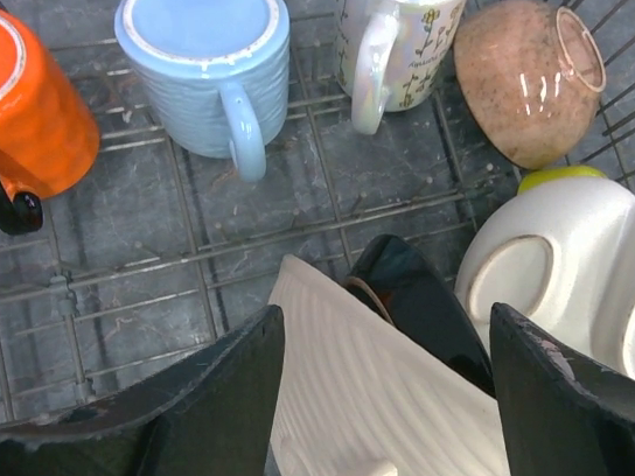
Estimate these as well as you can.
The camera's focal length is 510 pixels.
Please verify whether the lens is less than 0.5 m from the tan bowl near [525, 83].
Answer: Yep.
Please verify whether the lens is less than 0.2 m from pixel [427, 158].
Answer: Nope.
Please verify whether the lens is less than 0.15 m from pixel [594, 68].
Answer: Nope.
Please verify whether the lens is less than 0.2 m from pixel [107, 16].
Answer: Nope.
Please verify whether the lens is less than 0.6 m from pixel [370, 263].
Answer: Yep.
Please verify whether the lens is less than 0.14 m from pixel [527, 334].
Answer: Yep.
